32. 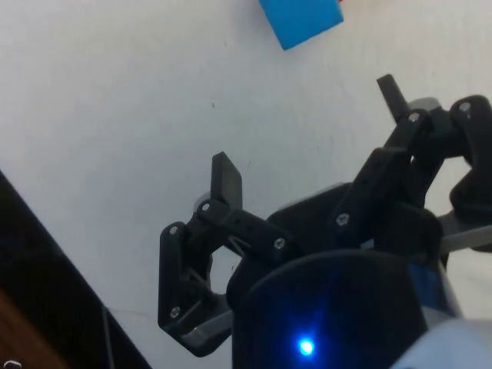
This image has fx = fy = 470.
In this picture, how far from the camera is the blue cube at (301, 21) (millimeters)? about 341 mm
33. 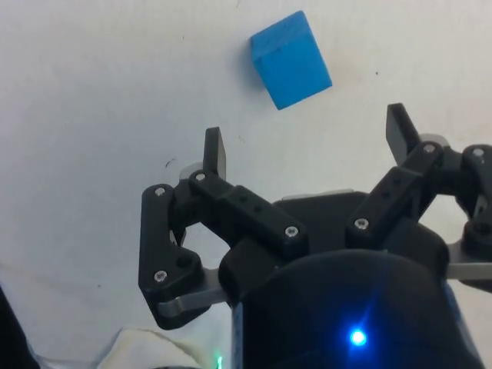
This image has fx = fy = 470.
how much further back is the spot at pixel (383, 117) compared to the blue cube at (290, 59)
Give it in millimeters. about 92 mm
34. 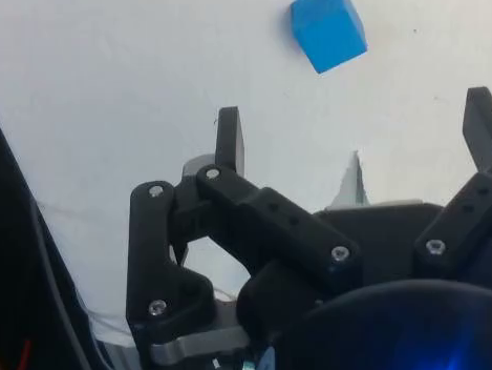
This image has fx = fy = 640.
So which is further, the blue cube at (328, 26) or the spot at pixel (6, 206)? the spot at pixel (6, 206)
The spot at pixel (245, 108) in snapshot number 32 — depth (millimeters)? about 502 mm
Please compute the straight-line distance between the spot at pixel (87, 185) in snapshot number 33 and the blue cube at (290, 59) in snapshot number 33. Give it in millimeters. about 262 mm
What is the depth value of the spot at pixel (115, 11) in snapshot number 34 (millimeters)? about 592 mm
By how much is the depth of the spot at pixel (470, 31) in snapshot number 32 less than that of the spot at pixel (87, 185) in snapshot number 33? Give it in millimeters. 66 mm
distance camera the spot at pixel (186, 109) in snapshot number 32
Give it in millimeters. about 511 mm
